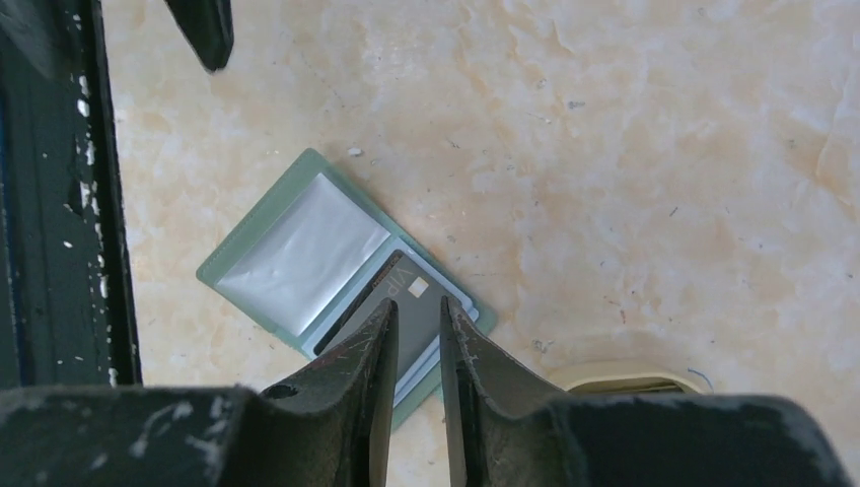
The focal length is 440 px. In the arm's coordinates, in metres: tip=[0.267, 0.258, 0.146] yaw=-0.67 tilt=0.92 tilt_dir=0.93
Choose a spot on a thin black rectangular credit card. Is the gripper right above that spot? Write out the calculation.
Thin black rectangular credit card: pixel (402, 283)
Where the gripper would land: (431, 290)
Offset right in the picture ≈ -0.018 m
Offset up in the picture ≈ 0.004 m
Picture right, in the arm's axes = (cos(yaw), sin(yaw)) = (cos(-0.67), sin(-0.67)) = (0.784, -0.621)
Picture up, in the arm's axes = (-sin(yaw), cos(yaw)) = (0.621, 0.784)
Move = offset right · picture right + offset up · picture up = -0.018 · (0.784, -0.621) + 0.004 · (0.621, 0.784) = (-0.012, 0.014) m
Goal = tip + move = (0.267, 0.258) + (-0.012, 0.014) = (0.255, 0.272) m
Distance to move = √((-0.012)² + 0.014²) = 0.018 m
Lined up (within 0.02 m)? 0.018 < 0.02, so yes
